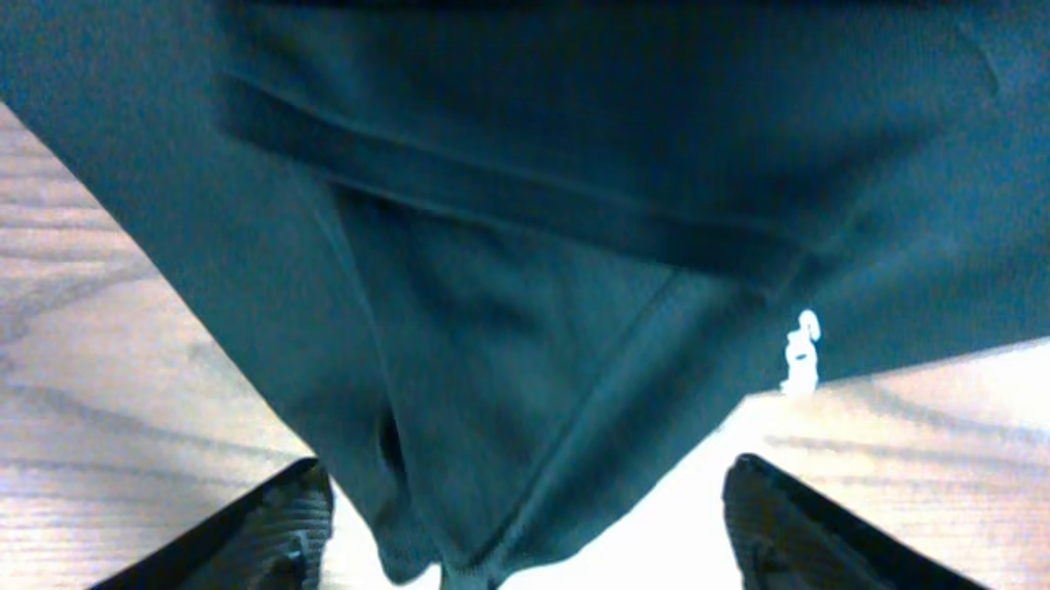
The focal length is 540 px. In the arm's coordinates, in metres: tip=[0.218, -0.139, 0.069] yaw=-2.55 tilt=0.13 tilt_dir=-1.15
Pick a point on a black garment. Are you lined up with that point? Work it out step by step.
Black garment: pixel (501, 284)
Where the gripper would land: (521, 328)
Gap right in the picture: about -0.006 m
Gap up in the picture: about 0.014 m
Picture right, in the arm's axes = (cos(yaw), sin(yaw)) = (cos(-2.55), sin(-2.55)) = (-0.830, -0.558)
Picture up, in the arm's axes = (-sin(yaw), cos(yaw)) = (0.558, -0.830)
Move = gap right * picture right + gap up * picture up = -0.006 * (-0.830, -0.558) + 0.014 * (0.558, -0.830) = (0.013, -0.008) m
Target = tip + move = (0.218, -0.139) + (0.013, -0.008) = (0.231, -0.147) m
Length of the move = sqrt(0.013^2 + (-0.008)^2) = 0.015 m
Lined up (within 0.02 m)? 0.015 < 0.02, so yes
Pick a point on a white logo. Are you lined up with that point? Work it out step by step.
White logo: pixel (799, 353)
Where the gripper would land: (521, 328)
Gap right in the picture: about 0.090 m
Gap up in the picture: about -0.010 m
Picture right, in the arm's axes = (cos(yaw), sin(yaw)) = (cos(-2.55), sin(-2.55)) = (-0.830, -0.558)
Picture up, in the arm's axes = (-sin(yaw), cos(yaw)) = (0.558, -0.830)
Move = gap right * picture right + gap up * picture up = 0.090 * (-0.830, -0.558) + (-0.010) * (0.558, -0.830) = (-0.080, -0.042) m
Target = tip + move = (0.218, -0.139) + (-0.080, -0.042) = (0.138, -0.181) m
Length of the move = sqrt((-0.080)^2 + (-0.042)^2) = 0.090 m
Lined up (within 0.02 m)? 0.090 >= 0.02, so no
